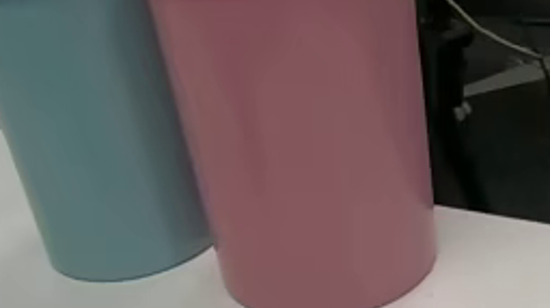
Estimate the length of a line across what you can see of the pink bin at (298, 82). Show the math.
Actual size ≈ 14.4 cm
Opposite edges: (187, 145), (420, 87)
Size in pixels = √((420 − 187)² + (145 − 87)²) = 240 px
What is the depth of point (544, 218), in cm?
207.9
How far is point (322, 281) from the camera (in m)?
0.510
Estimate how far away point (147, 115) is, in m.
0.562
